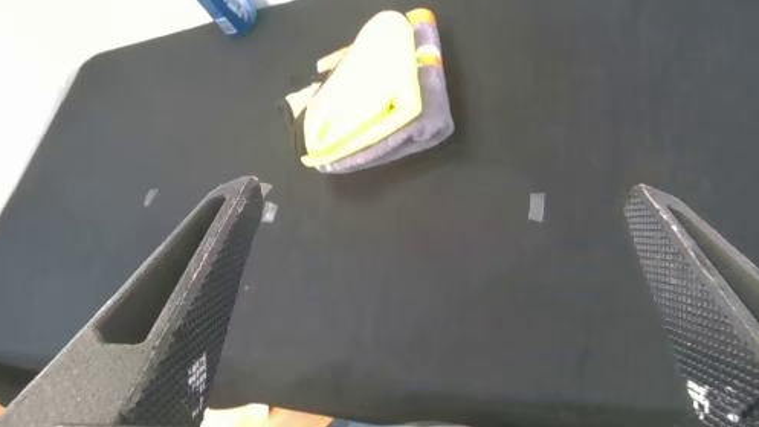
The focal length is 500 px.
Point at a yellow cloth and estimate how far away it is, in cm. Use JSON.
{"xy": [365, 104], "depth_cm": 51.4}
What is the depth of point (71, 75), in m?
1.025
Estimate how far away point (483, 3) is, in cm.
64.1
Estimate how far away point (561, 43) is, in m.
0.559
